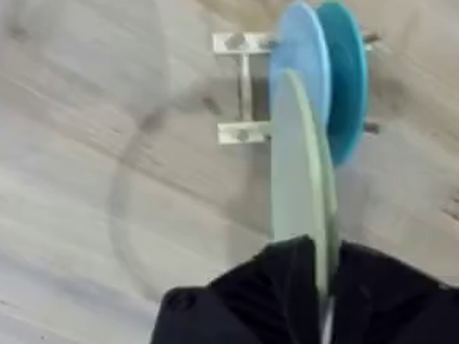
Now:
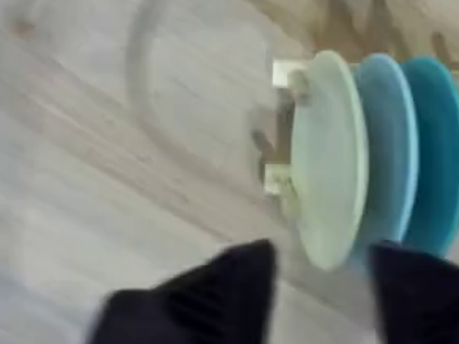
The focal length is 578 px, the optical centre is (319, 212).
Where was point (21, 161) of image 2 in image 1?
[18, 144]
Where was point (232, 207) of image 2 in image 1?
[196, 165]
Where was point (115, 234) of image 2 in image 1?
[101, 201]
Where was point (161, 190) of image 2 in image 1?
[136, 156]
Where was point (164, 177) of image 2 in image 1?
[138, 145]
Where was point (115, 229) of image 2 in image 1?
[101, 196]
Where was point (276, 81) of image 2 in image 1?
[218, 50]
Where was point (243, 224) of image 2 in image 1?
[207, 180]
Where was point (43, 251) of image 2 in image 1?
[39, 224]
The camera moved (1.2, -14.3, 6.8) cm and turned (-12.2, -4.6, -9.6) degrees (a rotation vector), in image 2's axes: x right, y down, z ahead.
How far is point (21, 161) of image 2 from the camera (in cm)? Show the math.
In image 1: (18, 144)
Lens distortion: small
Without the rotation = (18, 144) rotated by (12.2, 4.6, 9.6) degrees = (85, -28)
Disparity in y = -28 - 161 = -189 px
Pixels from centre = -28 - 212 = -240 px
Depth = (focal length * move down - pixels from centre * move ahead) / disparity = (578 * (-14.3) - (-240) * 6.8) / (-189) = (-8265.4 - (-1632)) / (-189) = -6633.4 / (-189) = 35.1 cm
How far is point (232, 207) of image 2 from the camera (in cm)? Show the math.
In image 1: (196, 165)
Lens distortion: small
Without the rotation = (196, 165) rotated by (12.2, 4.6, 9.6) degrees = (260, 22)
Disparity in y = 22 - 207 = -185 px
Pixels from centre = 22 - 212 = -190 px
Depth = (focal length * move down - pixels from centre * move ahead) / disparity = (578 * (-14.3) - (-190) * 6.8) / (-185) = (-8265.4 - (-1292)) / (-185) = -6973.4 / (-185) = 37.7 cm
